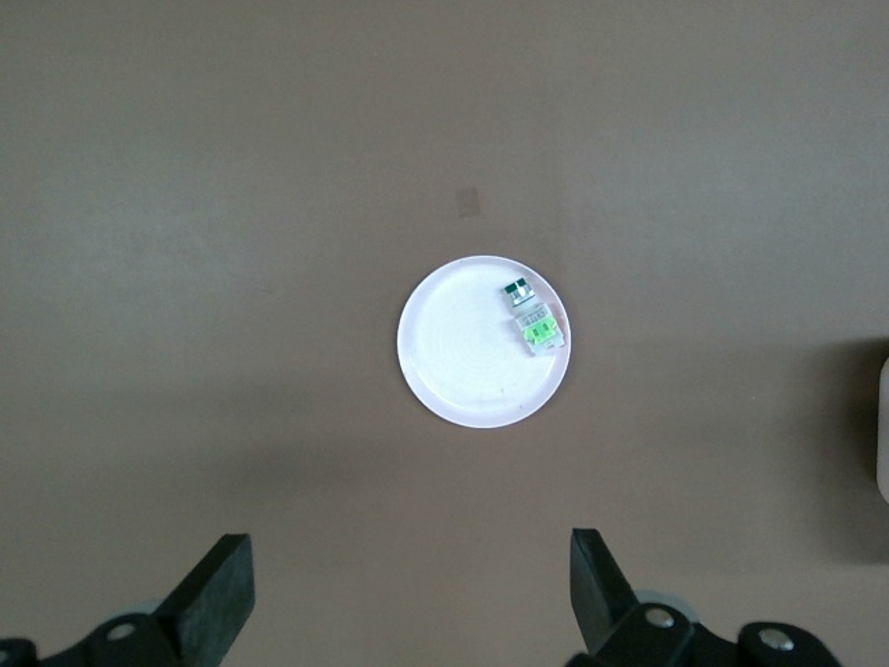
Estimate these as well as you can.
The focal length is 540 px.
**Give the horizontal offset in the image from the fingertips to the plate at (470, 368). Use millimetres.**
Maybe 33 mm to the right.

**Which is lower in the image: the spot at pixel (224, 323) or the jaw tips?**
In the image, the jaw tips appear lower than the spot at pixel (224, 323).

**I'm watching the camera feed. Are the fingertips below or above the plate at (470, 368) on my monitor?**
The fingertips appear below the plate at (470, 368) in the shot.

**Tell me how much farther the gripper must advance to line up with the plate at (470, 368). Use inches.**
That'd be 16.9 in.

